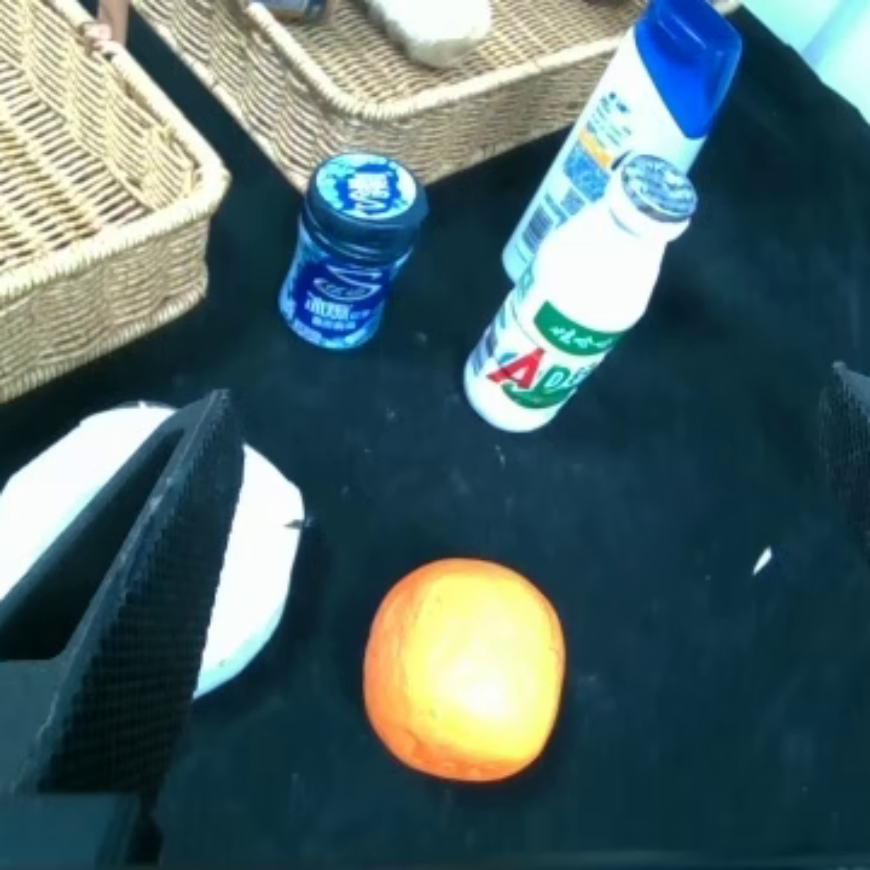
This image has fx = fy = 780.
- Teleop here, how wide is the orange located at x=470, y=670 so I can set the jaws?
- 6.8 centimeters
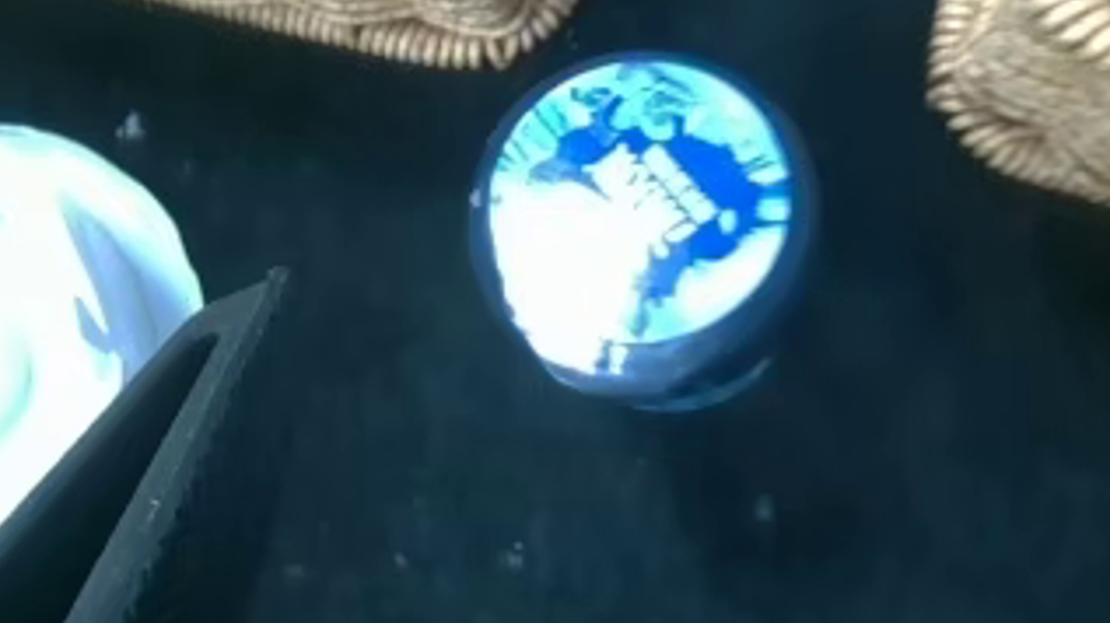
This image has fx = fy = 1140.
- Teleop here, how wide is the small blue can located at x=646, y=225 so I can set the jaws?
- 4.4 centimeters
